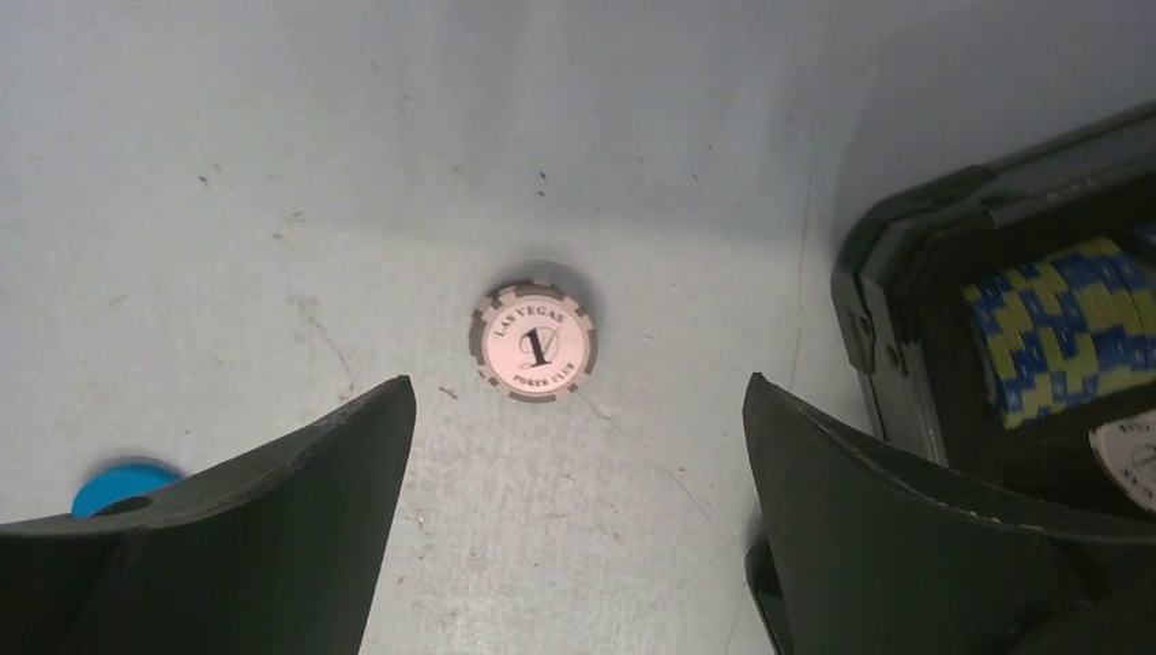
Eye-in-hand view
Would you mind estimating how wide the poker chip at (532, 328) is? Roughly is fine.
4cm
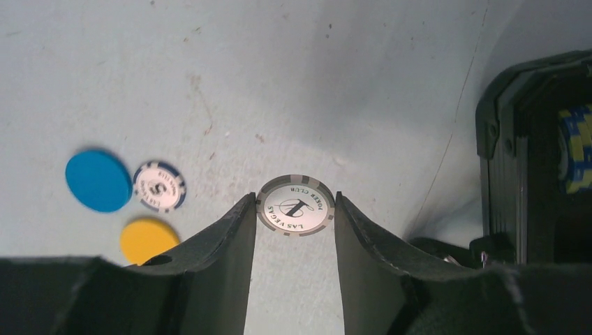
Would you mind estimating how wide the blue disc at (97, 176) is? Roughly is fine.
5cm
